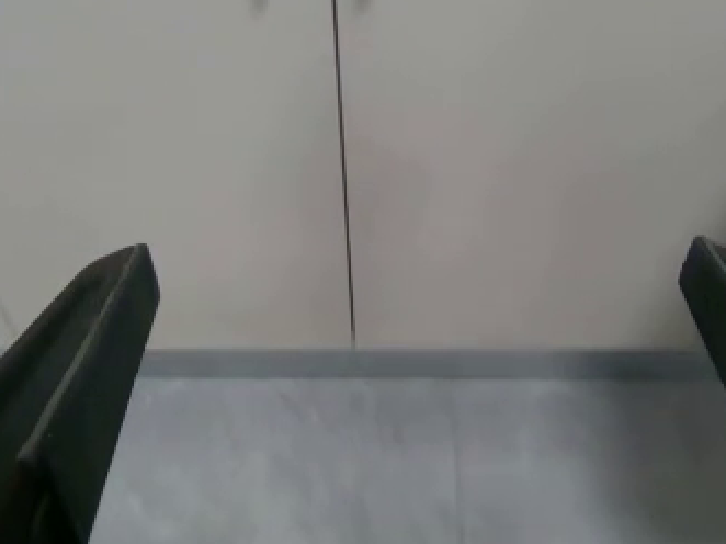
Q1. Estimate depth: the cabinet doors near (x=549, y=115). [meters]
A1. Relative to the camera, the cabinet doors near (x=549, y=115) sits at a depth of 0.652 m.

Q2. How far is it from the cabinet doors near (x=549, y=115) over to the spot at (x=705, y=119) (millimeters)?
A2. In the real scene, the cabinet doors near (x=549, y=115) and the spot at (x=705, y=119) are separated by 143 mm, point to point.

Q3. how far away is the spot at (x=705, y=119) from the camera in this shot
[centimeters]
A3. The spot at (x=705, y=119) appears at a camera distance of 65.2 cm.

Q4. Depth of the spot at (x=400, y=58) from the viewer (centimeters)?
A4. Relative to the camera, the spot at (x=400, y=58) sits at a depth of 61.9 cm.

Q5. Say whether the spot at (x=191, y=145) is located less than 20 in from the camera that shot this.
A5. no

